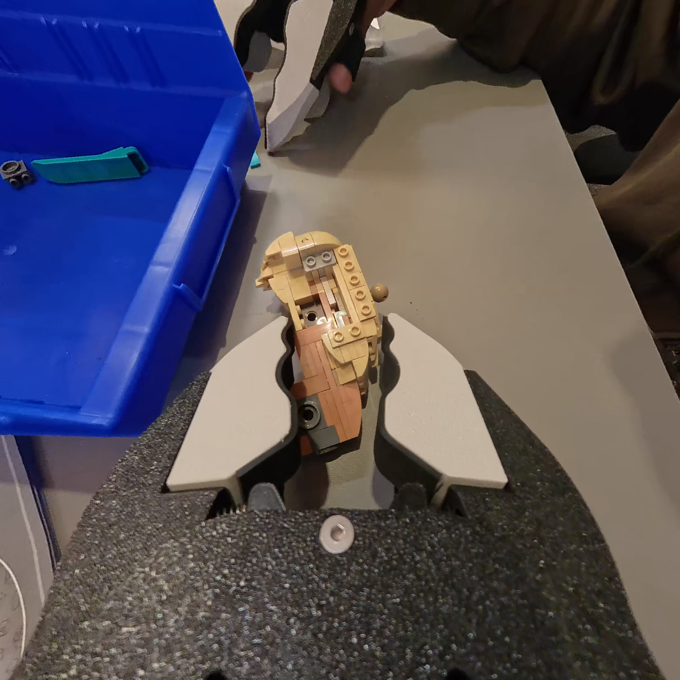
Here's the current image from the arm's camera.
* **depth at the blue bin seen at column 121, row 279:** 18.1 cm.
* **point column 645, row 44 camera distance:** 23.7 cm.
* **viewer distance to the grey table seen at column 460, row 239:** 20.0 cm.
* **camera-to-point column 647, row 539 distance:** 13.3 cm.
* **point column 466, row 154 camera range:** 23.3 cm.
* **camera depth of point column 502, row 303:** 18.1 cm.
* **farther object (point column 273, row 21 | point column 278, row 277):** Point column 273, row 21.
